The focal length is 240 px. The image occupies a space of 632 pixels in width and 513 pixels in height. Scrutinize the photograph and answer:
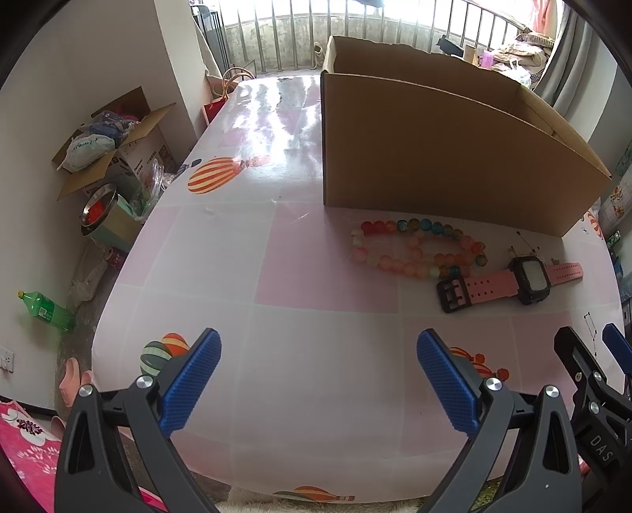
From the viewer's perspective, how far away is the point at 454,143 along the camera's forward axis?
0.13 m

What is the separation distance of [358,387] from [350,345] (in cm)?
2.8

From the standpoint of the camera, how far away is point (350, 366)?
0.467ft

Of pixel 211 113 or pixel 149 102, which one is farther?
pixel 211 113

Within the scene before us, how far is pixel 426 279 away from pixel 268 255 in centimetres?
12.1

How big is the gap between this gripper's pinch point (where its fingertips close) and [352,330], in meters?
0.03

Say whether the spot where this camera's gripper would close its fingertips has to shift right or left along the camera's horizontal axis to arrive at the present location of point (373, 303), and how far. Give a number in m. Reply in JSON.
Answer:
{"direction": "right", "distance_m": 0.039}

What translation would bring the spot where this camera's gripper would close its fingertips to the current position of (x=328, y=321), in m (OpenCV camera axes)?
(0.008, 0.001, 0.027)

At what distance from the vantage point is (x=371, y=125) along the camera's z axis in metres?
0.13

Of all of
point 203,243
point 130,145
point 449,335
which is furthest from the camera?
point 130,145

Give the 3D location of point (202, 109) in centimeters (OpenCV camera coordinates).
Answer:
(-53.6, -74.1, 87.9)

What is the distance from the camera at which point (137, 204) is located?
72.6 cm

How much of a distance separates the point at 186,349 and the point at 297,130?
0.893 ft

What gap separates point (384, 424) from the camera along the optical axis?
122mm

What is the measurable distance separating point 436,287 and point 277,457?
16.1 centimetres

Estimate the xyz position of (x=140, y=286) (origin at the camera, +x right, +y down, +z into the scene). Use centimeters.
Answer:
(-15.5, 1.8, 17.4)

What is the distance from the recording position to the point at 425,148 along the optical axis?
0.449ft

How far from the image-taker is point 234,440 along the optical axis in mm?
118

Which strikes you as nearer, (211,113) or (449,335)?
(449,335)

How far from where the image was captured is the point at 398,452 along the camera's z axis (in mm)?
111

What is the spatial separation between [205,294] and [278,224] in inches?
3.25

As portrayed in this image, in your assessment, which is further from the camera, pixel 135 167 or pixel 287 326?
pixel 135 167

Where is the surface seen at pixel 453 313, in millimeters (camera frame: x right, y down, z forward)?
(99, 34, 155)

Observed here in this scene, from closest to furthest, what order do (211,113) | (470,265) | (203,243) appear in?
1. (470,265)
2. (203,243)
3. (211,113)

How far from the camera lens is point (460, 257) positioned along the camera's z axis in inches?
6.72

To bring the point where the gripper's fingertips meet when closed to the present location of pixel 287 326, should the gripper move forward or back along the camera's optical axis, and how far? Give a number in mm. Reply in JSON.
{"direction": "forward", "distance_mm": 26}

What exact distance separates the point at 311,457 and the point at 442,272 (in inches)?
6.20
